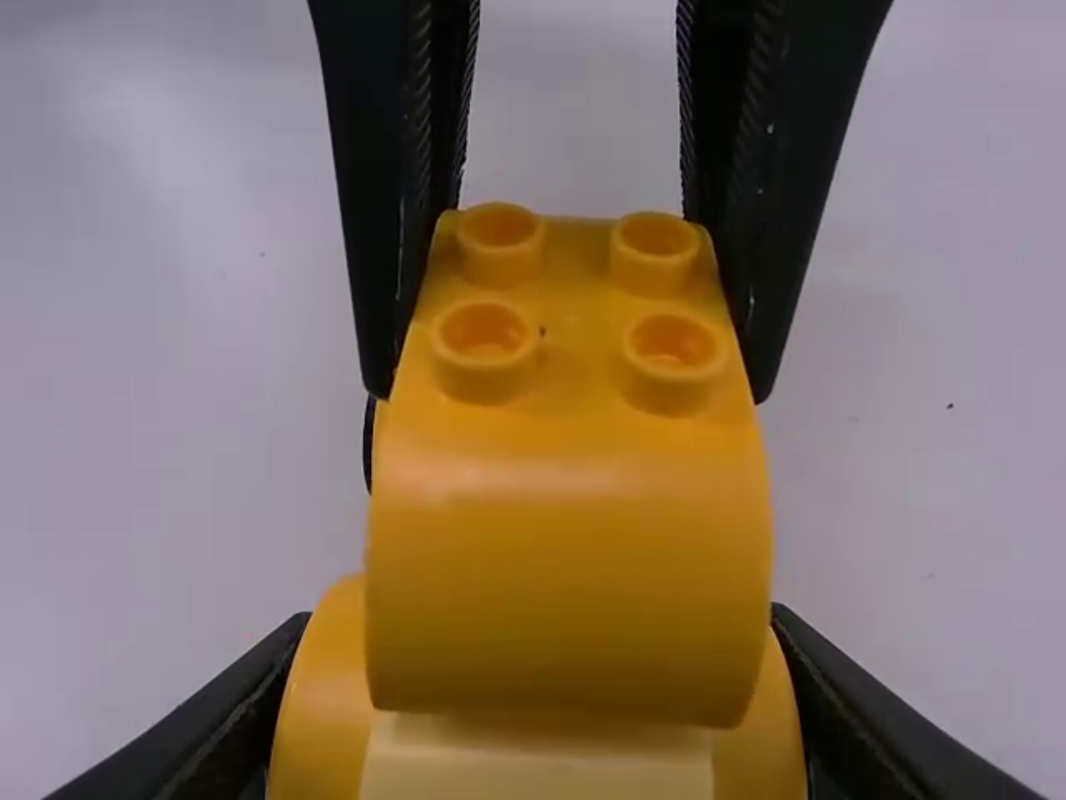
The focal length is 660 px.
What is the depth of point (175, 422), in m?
0.13
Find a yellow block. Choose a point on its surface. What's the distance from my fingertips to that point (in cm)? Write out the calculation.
Where the fingertips would meet: at (539, 647), depth ≈ 9.5 cm
Yellow block: at (568, 554), depth ≈ 5.6 cm
Forward = object depth - fingertip depth = 5.6 - 9.5 = -3.9 cm
Right of the fingertips ≈ 0.2 cm
Down from the fingertips ≈ -2.2 cm
Total distance = √(forward² + right² + down²) = √((-3.9)² + 0.2² + (-2.2)²) = 4.5 cm
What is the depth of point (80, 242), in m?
0.17
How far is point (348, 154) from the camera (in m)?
0.06
